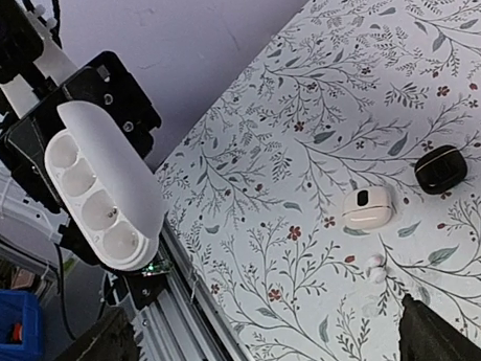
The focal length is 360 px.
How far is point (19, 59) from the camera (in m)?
0.16
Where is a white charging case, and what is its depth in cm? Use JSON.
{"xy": [368, 206], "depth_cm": 34.7}
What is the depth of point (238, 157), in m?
0.55
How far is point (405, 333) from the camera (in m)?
0.09
